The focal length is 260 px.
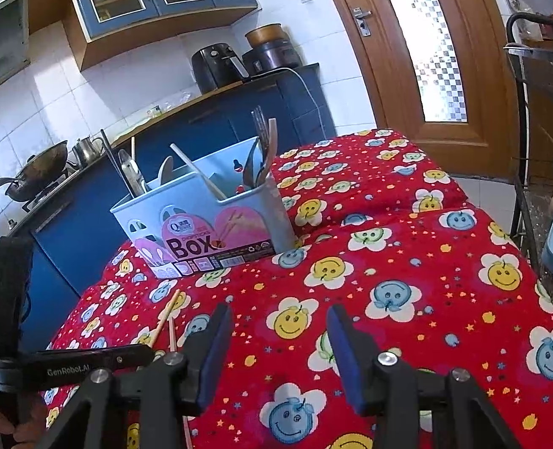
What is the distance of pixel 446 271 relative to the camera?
0.157 m

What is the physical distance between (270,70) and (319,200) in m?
1.307

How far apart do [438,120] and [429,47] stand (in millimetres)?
417

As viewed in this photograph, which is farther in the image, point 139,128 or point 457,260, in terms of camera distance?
point 139,128

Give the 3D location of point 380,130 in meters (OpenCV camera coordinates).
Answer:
(0.203, -0.188, 0.463)

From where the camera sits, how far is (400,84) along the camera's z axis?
1.142m

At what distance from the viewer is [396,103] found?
1231 mm

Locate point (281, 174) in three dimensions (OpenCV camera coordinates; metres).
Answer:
(0.009, -0.084, 0.433)

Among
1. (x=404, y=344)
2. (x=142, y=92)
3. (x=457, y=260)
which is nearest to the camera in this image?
(x=404, y=344)

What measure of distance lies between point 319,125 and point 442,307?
147.0 cm

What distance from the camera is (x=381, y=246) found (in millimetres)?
204

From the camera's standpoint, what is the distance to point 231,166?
0.279 m

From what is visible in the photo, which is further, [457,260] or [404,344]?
[457,260]

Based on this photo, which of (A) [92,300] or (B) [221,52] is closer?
(A) [92,300]

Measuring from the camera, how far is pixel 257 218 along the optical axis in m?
0.243

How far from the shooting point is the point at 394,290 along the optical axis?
16.4 cm

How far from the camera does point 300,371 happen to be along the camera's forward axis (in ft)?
0.458

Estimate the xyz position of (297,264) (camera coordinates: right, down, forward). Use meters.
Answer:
(0.018, 0.035, 0.227)

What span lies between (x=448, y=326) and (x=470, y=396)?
87 millimetres

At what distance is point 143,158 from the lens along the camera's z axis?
77.0cm

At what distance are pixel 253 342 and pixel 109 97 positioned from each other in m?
1.410

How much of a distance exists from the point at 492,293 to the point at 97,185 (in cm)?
90.1

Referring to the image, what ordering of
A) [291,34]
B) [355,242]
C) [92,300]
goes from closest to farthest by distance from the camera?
[355,242], [92,300], [291,34]
